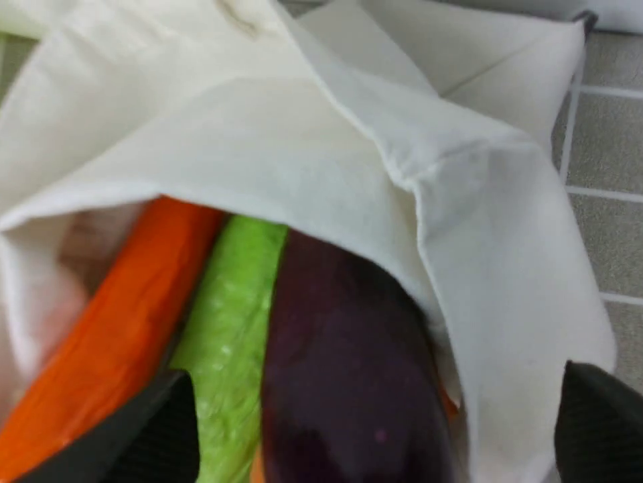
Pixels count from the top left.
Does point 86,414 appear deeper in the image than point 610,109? no
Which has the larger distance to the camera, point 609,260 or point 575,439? Point 609,260 is more distant.
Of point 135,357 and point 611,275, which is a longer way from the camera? I think point 611,275.
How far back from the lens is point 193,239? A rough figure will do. 19 centimetres from the camera.
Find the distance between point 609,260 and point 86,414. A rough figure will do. Roughly 19 centimetres in a straight line.
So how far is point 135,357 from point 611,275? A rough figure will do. Best guess: 18 centimetres.
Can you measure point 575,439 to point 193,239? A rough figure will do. Around 13 centimetres.
